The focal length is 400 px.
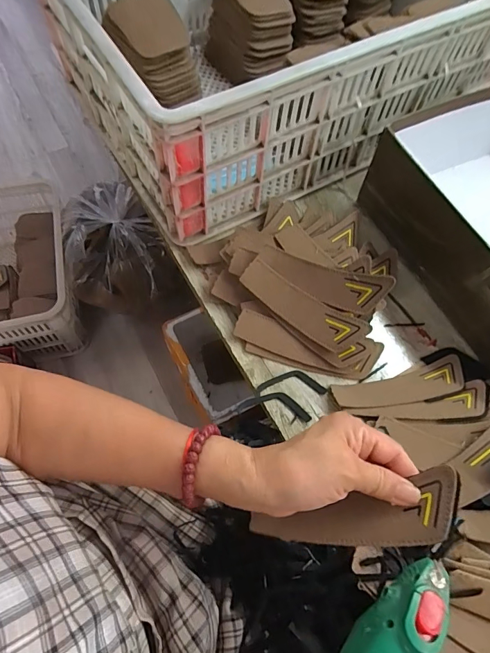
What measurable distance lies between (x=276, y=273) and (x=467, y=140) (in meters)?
0.377

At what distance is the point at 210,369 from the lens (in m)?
1.008

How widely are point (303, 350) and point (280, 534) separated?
0.710 feet

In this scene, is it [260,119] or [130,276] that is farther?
[130,276]

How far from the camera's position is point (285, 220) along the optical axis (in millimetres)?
545

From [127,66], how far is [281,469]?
1.298 ft

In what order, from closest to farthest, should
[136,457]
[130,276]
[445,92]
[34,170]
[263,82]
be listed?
[136,457], [263,82], [445,92], [130,276], [34,170]

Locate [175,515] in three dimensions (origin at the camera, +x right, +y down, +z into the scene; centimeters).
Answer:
(-7.1, 19.1, 38.1)

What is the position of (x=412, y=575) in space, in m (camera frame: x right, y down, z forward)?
(0.101, 0.152, 0.232)

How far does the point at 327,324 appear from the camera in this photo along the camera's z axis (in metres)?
0.447

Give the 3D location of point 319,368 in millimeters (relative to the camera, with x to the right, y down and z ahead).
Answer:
(85, 52, 457)

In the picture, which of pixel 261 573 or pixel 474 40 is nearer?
pixel 261 573

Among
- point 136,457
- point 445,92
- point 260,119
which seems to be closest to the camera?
point 136,457

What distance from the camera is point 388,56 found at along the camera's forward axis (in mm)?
483

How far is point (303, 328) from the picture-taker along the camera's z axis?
0.455 meters

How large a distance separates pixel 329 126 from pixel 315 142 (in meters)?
0.024

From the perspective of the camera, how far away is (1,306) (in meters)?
1.000

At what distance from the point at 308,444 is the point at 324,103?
1.341 ft

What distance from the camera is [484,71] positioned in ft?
2.031

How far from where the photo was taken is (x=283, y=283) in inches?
18.33

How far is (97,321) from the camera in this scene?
3.362 feet

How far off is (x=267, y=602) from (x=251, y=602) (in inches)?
0.63

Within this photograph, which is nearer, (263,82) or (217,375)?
(263,82)
